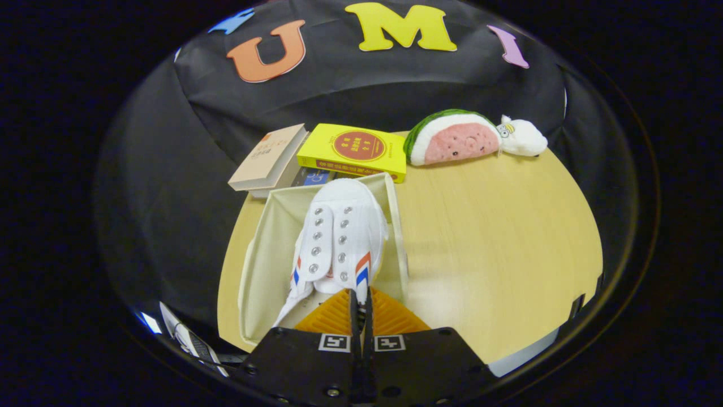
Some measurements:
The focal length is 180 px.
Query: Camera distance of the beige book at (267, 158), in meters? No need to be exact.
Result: The distance between the lens and the beige book at (267, 158) is 0.41 m.
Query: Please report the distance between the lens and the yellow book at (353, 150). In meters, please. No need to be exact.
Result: The distance between the lens and the yellow book at (353, 150) is 0.43 m.
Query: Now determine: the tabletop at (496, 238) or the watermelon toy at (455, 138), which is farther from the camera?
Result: Between the watermelon toy at (455, 138) and the tabletop at (496, 238), the one that lies farther from the camera is the watermelon toy.
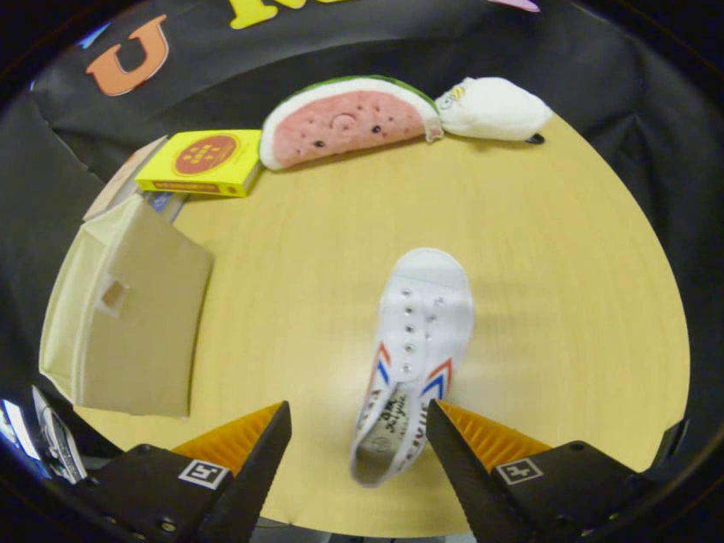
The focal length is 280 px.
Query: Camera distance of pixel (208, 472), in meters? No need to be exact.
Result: The distance between the lens and pixel (208, 472) is 0.05 m.
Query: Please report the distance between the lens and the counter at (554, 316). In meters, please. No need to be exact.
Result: The distance between the lens and the counter at (554, 316) is 0.22 m.
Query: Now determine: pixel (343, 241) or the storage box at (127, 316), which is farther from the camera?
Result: Between the storage box at (127, 316) and pixel (343, 241), the one that lies farther from the camera is pixel (343, 241).
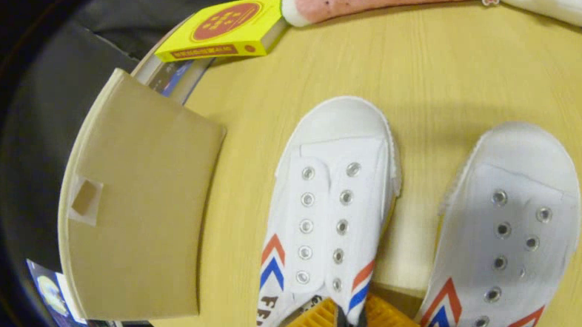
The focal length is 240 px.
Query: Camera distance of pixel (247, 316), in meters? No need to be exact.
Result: The distance between the lens and pixel (247, 316) is 0.18 m.
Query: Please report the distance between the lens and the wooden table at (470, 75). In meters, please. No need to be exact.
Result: The distance between the lens and the wooden table at (470, 75) is 0.16 m.
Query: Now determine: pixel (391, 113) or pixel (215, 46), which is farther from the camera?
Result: Between pixel (215, 46) and pixel (391, 113), the one that lies farther from the camera is pixel (215, 46).
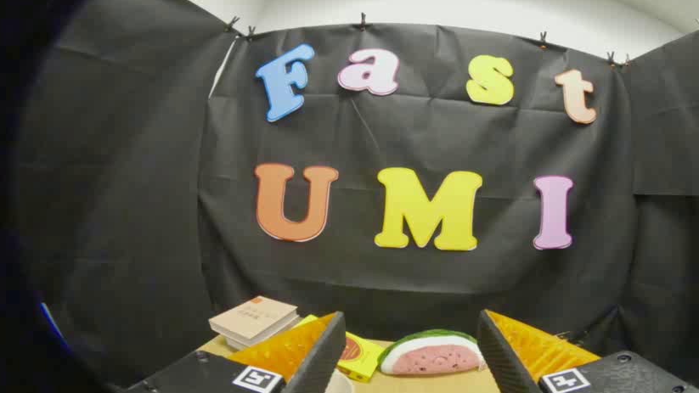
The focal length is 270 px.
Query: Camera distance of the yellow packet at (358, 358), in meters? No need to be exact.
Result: The distance between the lens and the yellow packet at (358, 358) is 0.61 m.
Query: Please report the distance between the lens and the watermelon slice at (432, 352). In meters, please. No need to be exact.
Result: The distance between the lens and the watermelon slice at (432, 352) is 0.57 m.
